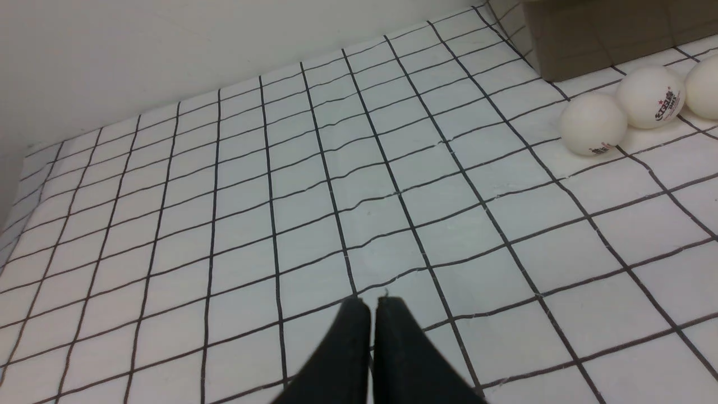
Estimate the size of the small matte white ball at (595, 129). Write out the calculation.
Physical size ~ 4.1 cm
Edge pixels: (573, 99), (609, 149)
Size in pixels = sqrt((609 - 573)**2 + (149 - 99)**2) = 62 px
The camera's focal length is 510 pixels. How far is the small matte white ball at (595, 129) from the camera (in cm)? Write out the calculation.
Depth = focal length * physical size / size in pixels = 510 * 4.1 / 62 = 33.7 cm
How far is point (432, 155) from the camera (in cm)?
38.6
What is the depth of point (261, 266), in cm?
34.7
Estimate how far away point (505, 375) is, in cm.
24.6
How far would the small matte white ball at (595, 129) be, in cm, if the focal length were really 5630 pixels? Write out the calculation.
Depth = focal length * physical size / size in pixels = 5630 * 4.1 / 62 = 372.3 cm
